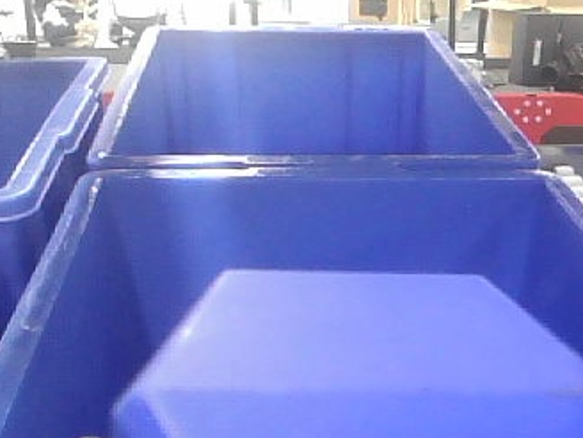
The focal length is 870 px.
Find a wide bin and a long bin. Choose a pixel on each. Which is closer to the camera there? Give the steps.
Wide bin: pixel (262, 97), depth ≈ 106.3 cm
Long bin: pixel (143, 239), depth ≈ 64.3 cm
Compare the depths: 64.3 < 106.3
Closer: long bin
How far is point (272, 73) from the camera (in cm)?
105.4
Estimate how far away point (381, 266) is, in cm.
67.7
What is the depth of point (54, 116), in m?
0.664
